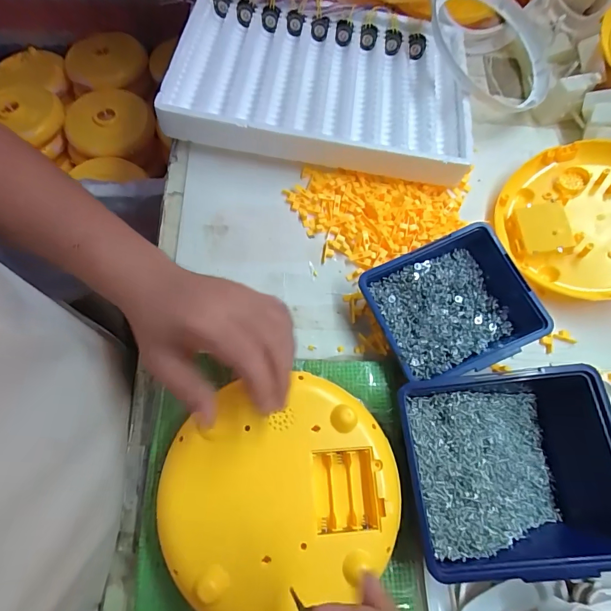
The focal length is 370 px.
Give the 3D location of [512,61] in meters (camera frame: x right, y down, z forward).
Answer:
(0.297, -0.351, 0.537)

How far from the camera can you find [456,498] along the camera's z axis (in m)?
0.296

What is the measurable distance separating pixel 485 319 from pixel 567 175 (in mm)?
217

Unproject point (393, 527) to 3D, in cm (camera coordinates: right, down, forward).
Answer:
(6.5, 16.4, 27.7)

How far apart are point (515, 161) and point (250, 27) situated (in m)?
0.391

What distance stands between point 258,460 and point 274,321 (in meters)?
0.108

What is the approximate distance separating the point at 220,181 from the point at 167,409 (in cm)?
25.4

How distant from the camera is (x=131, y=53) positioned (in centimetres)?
87.9

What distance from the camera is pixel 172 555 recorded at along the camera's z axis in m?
0.263

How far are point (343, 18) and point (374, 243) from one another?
1.077 feet

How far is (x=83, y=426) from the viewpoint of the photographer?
280mm

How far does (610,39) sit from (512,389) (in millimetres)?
459

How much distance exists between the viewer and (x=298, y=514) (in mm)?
274

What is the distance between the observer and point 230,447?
0.930 ft

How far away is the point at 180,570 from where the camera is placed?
0.258 metres

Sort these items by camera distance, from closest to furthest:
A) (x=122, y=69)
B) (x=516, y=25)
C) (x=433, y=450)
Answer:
(x=433, y=450)
(x=516, y=25)
(x=122, y=69)

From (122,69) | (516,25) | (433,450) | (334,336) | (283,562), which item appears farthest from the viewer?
(122,69)

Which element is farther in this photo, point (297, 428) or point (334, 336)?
point (334, 336)

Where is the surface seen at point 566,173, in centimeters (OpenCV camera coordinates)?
(30.2, -15.3, 43.3)

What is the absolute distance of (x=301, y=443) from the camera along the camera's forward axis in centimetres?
29.0

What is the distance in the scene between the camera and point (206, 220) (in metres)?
0.408

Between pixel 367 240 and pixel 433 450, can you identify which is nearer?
pixel 433 450
